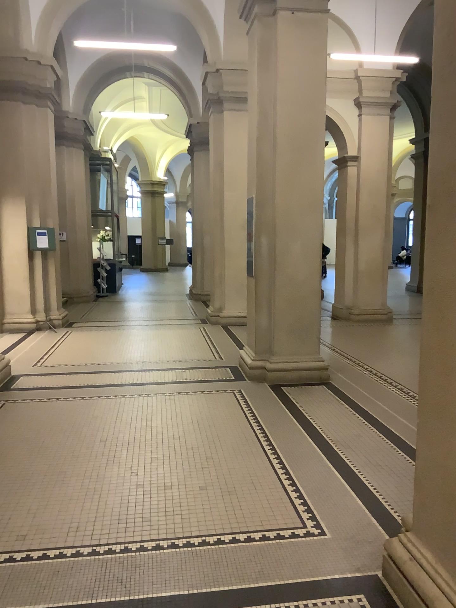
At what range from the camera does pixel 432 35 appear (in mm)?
2029

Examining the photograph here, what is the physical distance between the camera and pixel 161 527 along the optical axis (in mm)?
2740

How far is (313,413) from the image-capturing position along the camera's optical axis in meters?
4.55

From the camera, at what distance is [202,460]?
3.57 meters

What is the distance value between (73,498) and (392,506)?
6.21 feet

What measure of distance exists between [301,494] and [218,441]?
981 millimetres

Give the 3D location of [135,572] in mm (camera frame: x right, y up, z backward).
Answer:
(-430, -1291, -2371)

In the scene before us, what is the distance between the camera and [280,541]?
2607 mm

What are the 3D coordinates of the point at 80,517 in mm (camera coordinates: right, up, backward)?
(-818, -1233, -2826)

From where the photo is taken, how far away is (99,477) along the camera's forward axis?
3299 mm

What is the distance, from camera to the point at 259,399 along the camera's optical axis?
4973mm

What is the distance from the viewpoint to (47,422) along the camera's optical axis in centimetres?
428

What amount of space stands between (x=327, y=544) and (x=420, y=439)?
2.75 feet

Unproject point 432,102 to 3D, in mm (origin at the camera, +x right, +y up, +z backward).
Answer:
(817, 777, -2010)

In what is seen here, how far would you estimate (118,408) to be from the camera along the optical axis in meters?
4.66

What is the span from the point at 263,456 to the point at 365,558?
1245 mm
